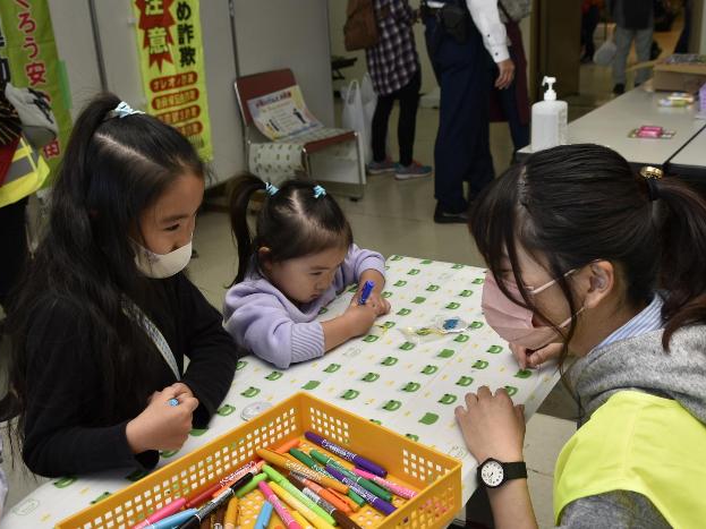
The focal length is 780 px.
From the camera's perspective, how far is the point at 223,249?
4085 mm

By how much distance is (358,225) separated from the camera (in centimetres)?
434

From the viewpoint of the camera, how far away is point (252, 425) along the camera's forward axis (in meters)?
1.12

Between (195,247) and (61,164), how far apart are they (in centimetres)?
297

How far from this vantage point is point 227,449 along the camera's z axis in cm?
110

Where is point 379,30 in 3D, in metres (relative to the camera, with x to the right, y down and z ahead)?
(0.16, -1.44, 4.77)

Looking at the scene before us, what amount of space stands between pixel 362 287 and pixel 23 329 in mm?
707

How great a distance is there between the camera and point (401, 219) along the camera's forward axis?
4.41 meters

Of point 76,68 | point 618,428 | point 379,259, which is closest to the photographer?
point 618,428

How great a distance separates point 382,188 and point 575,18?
3.61m

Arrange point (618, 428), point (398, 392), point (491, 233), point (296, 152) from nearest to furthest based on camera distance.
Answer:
point (618, 428)
point (491, 233)
point (398, 392)
point (296, 152)

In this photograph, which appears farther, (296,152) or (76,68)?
(296,152)

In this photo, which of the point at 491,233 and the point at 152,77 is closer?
the point at 491,233

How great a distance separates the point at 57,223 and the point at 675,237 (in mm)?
907

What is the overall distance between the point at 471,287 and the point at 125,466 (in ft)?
2.85

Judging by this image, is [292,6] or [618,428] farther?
[292,6]

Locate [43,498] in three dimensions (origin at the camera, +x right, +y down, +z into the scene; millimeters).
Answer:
(-424, 322, 1069)

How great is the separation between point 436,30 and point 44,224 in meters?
2.92

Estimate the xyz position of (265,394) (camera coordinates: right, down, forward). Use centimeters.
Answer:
(-15, 22, 133)

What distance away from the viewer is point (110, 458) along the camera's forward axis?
3.56 ft

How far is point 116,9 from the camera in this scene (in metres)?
3.71

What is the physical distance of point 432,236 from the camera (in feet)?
13.4

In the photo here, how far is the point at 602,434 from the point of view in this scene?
88 centimetres
